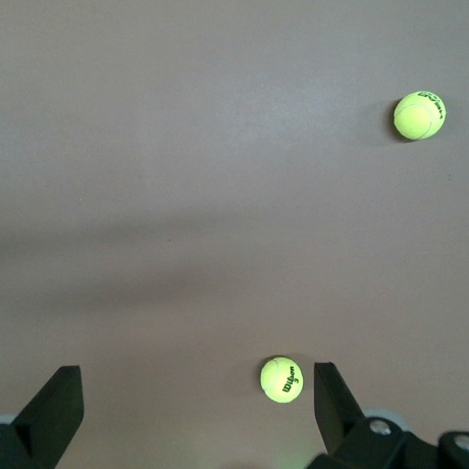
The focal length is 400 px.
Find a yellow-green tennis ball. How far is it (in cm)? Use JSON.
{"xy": [420, 112], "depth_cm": 54.1}
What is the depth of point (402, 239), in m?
0.631
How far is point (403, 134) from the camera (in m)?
0.573
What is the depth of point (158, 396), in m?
0.685
